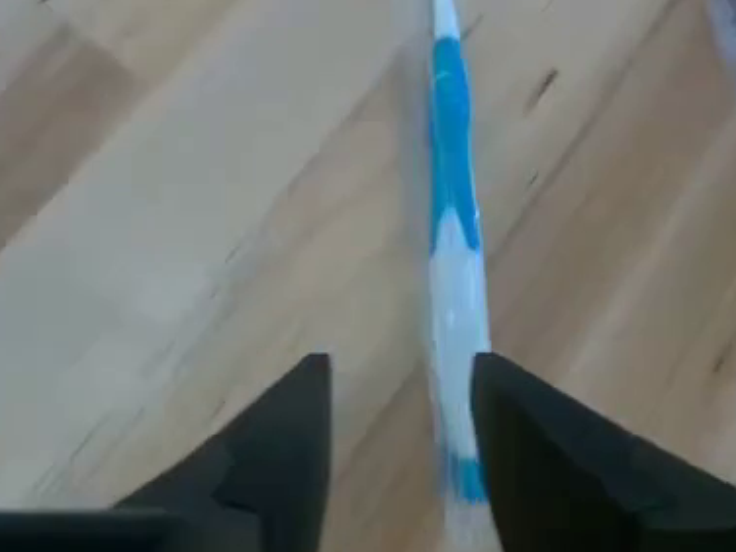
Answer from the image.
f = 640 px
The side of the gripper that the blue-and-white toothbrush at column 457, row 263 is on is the right.
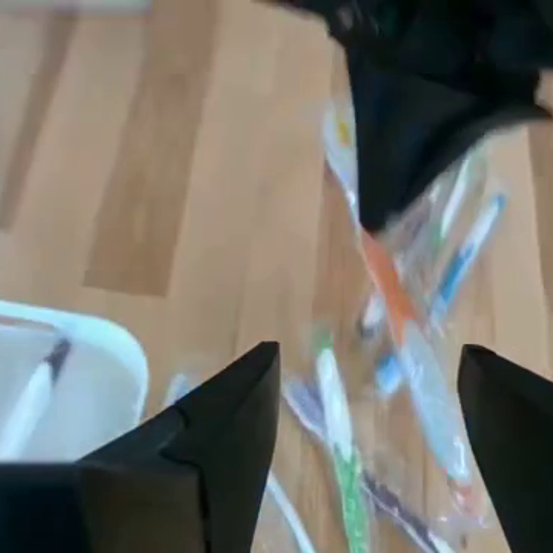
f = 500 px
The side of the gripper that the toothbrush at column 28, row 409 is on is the left.
